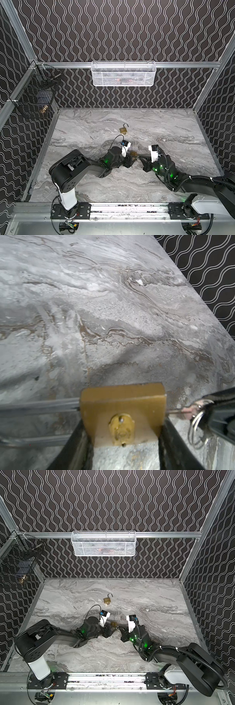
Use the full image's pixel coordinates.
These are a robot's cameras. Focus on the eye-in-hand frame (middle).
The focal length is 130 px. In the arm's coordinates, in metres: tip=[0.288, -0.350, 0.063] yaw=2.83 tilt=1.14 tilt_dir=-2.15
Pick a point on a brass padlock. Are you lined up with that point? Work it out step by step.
Brass padlock: at (121, 399)
Going straight down, the gripper lands at: (126, 420)
Error right in the image ≈ -0.020 m
Error up in the image ≈ 0.005 m
Image right, in the arm's axes = (cos(yaw), sin(yaw)) = (cos(2.83), sin(2.83)) = (-0.952, 0.307)
Image up, in the arm's axes = (-sin(yaw), cos(yaw)) = (-0.307, -0.952)
Move = error right × image right + error up × image up = -0.020 × (-0.952, 0.307) + 0.005 × (-0.307, -0.952) = (0.018, -0.011) m
New position = tip + move = (0.288, -0.350) + (0.018, -0.011) = (0.306, -0.361) m
Distance to move = √(0.018² + (-0.011)²) = 0.021 m
Lined up (within 0.02 m)? 0.021 ≥ 0.02, so no
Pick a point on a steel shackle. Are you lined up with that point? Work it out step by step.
Steel shackle: at (10, 440)
Going straight down, the gripper lands at: (126, 420)
Error right in the image ≈ -0.068 m
Error up in the image ≈ -0.010 m
Image right, in the arm's axes = (cos(yaw), sin(yaw)) = (cos(2.83), sin(2.83)) = (-0.952, 0.307)
Image up, in the arm's axes = (-sin(yaw), cos(yaw)) = (-0.307, -0.952)
Move = error right × image right + error up × image up = -0.068 × (-0.952, 0.307) + (-0.010) × (-0.307, -0.952) = (0.068, -0.011) m
New position = tip + move = (0.288, -0.350) + (0.068, -0.011) = (0.356, -0.361) m
Distance to move = √(0.068² + (-0.011)²) = 0.069 m
Lined up (within 0.02 m)? 0.069 ≥ 0.02, so no
